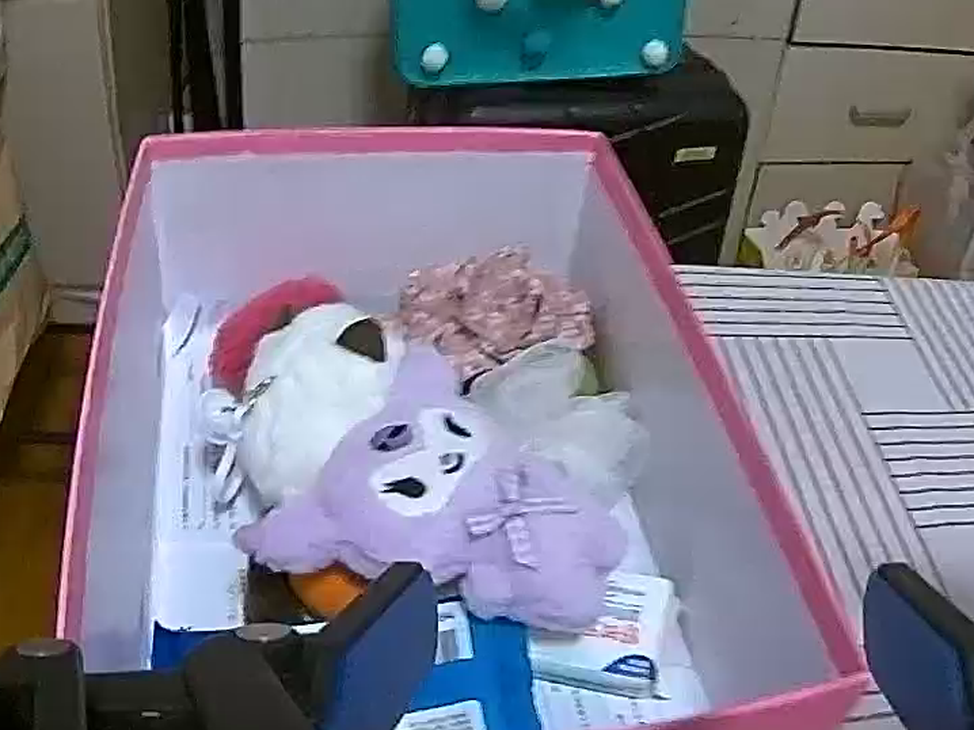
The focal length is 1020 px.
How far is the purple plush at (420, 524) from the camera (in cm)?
32.4
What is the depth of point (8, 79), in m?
1.048
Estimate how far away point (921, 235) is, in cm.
141.5
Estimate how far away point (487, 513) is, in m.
0.310
